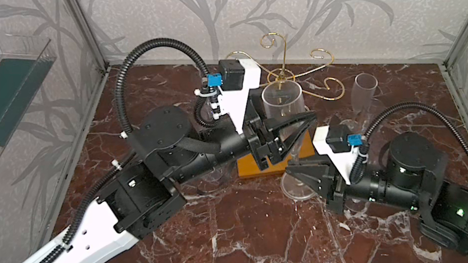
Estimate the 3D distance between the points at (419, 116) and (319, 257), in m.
0.535
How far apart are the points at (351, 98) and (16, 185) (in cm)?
83.6
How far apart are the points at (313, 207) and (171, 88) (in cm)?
57.9
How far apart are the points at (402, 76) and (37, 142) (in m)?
1.090
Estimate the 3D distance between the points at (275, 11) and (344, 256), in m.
0.707
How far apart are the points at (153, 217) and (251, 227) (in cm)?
48.8
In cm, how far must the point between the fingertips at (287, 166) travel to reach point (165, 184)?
22.4
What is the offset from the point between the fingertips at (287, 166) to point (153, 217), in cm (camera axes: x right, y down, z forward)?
-17.5, 3.1, -15.9
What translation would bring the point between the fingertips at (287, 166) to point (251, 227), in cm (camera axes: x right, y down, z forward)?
-6.6, 20.3, 28.4
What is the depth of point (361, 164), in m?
0.512
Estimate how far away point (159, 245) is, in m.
0.858
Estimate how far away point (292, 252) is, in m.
0.847
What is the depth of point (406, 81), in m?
1.194
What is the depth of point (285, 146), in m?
0.493
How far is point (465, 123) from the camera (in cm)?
110.7
